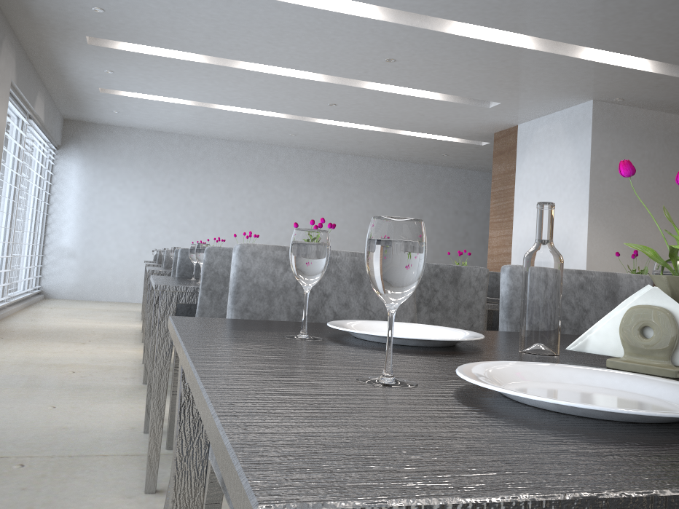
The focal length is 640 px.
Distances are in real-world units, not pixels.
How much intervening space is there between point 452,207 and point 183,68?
19.2ft

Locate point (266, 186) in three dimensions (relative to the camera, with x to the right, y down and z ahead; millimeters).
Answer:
(-1117, -1035, 9773)

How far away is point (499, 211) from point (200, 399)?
7466mm

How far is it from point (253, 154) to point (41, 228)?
10.3 ft

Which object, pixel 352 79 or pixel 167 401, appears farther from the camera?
pixel 352 79

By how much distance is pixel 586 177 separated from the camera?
616 centimetres

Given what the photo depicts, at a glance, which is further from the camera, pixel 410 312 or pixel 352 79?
pixel 352 79

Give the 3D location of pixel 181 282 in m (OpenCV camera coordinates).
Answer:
(-0.55, 0.09, 2.24)

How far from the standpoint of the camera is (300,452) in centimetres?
33

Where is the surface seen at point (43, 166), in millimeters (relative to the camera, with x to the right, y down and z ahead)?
(-3708, -1104, 7996)

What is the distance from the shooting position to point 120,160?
914 cm

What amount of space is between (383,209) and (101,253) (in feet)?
14.1

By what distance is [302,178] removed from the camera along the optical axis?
9936 mm

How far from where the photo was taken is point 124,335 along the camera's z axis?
5.63 metres

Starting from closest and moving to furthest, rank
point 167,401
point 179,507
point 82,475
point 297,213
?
point 179,507 < point 82,475 < point 167,401 < point 297,213

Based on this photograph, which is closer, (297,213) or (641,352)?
(641,352)

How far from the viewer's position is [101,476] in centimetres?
212

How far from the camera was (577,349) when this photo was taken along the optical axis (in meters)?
0.81

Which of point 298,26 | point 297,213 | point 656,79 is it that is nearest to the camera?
point 298,26

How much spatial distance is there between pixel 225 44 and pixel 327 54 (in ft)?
2.81

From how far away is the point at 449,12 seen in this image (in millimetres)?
4274

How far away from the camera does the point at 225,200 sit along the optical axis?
959cm

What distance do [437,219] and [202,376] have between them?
33.7ft
